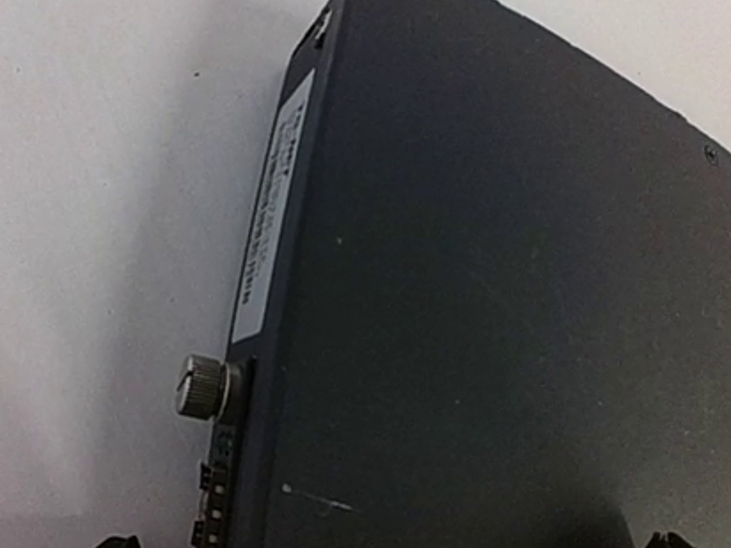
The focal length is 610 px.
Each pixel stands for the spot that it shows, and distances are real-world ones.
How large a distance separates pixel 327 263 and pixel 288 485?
0.030 m

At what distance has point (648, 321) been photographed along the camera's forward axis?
10.8 cm

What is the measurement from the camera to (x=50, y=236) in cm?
10.5

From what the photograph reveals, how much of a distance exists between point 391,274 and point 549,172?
3.9 centimetres

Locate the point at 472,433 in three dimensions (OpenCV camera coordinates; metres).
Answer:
(0.016, 0.024, 0.086)

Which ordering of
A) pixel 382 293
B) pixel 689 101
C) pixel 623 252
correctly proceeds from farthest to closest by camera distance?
pixel 689 101
pixel 623 252
pixel 382 293

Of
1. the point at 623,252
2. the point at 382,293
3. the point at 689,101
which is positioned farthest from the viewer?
the point at 689,101

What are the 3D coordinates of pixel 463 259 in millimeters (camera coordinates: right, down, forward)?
(15, -2, 93)

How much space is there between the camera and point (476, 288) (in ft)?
0.304

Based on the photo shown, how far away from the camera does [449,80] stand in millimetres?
101

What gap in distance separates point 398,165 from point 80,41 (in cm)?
7.8

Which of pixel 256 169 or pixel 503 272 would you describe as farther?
pixel 256 169

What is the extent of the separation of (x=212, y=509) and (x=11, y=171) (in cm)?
7.4

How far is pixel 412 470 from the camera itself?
0.081 meters

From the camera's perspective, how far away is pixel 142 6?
0.400 feet

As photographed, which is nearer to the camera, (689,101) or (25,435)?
(25,435)

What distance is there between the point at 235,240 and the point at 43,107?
50 mm

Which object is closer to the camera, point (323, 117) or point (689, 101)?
point (323, 117)

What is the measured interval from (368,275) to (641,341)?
5.7cm

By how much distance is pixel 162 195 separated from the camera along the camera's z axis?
11.7cm

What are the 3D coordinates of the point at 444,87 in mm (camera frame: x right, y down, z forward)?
(13, -32, 101)

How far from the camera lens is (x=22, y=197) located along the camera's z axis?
0.104m

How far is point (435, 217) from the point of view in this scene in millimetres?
93
